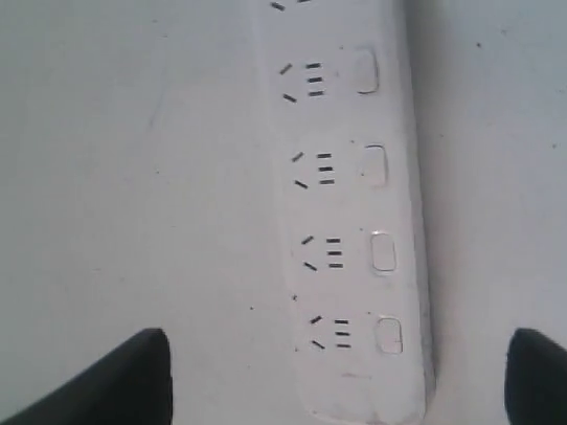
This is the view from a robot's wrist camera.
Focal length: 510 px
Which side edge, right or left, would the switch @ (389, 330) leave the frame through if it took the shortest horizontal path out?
right
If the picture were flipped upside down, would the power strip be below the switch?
yes
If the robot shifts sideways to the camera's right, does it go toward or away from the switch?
toward
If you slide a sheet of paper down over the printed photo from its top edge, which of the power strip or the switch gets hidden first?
the power strip
